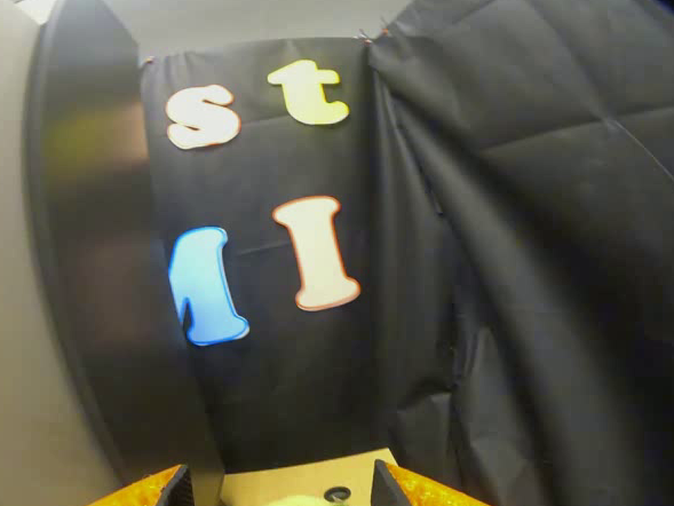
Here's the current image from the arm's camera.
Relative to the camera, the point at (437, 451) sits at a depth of 0.814 meters.
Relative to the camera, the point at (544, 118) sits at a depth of 0.544 meters.
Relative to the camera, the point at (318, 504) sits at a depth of 0.449 meters.
